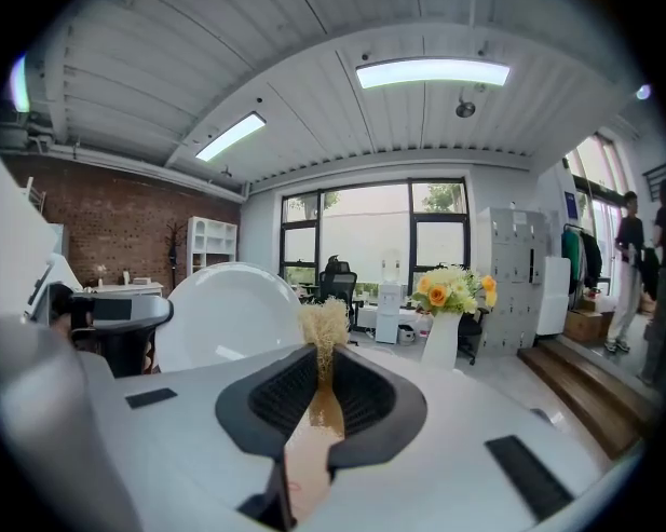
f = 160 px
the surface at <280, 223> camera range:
334.8 centimetres
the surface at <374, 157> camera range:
227.3 centimetres
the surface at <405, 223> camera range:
249.5 centimetres
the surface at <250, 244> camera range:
340.3 centimetres
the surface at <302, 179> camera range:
282.5 centimetres
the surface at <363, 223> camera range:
278.7 centimetres
